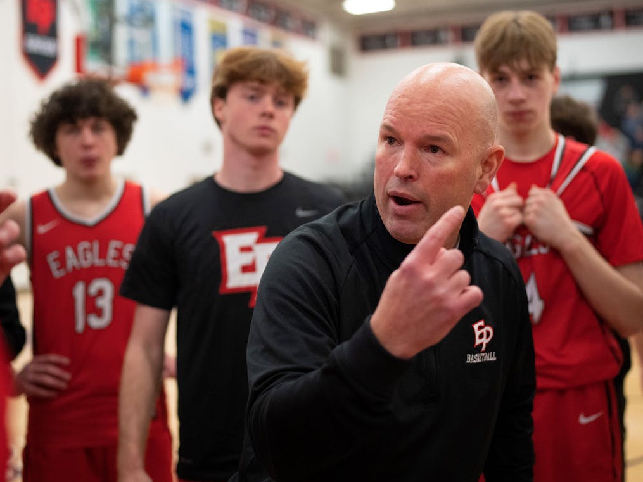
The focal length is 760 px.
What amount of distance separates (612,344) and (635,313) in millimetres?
140

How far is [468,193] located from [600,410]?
1068 mm

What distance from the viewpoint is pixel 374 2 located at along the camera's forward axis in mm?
16757

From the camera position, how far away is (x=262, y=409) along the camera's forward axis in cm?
145

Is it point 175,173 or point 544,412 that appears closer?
point 544,412

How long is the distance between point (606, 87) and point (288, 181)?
15.1 m

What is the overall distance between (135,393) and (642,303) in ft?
5.66

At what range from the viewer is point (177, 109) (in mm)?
13172

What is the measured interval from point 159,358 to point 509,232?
1270 mm

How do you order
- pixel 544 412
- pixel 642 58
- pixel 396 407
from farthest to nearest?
1. pixel 642 58
2. pixel 544 412
3. pixel 396 407

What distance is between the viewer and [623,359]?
2723 mm

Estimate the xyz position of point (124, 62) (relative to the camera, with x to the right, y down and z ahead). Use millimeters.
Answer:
(-2969, -2699, 11586)

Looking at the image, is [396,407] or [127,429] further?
[127,429]

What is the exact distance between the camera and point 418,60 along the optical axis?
18027 mm

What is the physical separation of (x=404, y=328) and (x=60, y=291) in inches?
84.0

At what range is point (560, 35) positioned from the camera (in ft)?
54.4

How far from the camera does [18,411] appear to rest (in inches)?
265

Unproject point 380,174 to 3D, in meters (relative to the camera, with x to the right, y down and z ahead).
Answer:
(0.14, -0.16, 1.78)

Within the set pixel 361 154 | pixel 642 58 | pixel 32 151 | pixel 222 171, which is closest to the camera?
pixel 222 171

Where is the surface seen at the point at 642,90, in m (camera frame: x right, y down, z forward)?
(6.86, -3.22, 15.85)

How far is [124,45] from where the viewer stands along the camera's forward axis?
1159 cm

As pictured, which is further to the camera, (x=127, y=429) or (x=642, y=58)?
(x=642, y=58)

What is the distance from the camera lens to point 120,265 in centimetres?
318
